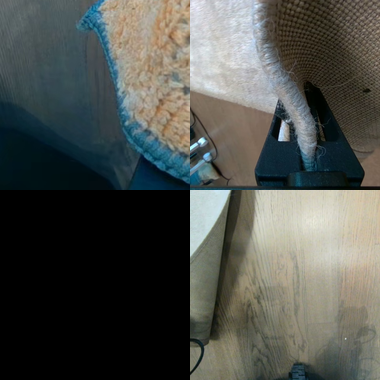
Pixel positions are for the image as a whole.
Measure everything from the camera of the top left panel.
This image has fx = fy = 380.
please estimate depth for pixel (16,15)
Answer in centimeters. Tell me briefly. About 47.6 cm from the camera.
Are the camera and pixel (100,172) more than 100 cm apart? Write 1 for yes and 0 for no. 0
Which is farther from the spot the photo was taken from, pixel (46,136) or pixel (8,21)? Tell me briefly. pixel (46,136)
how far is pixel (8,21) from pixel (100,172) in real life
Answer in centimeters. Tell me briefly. approx 24.4 cm
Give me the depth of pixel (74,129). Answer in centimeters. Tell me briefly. Close to 55.2 cm.
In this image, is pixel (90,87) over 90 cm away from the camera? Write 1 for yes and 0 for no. 0
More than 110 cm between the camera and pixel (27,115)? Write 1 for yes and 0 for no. 0
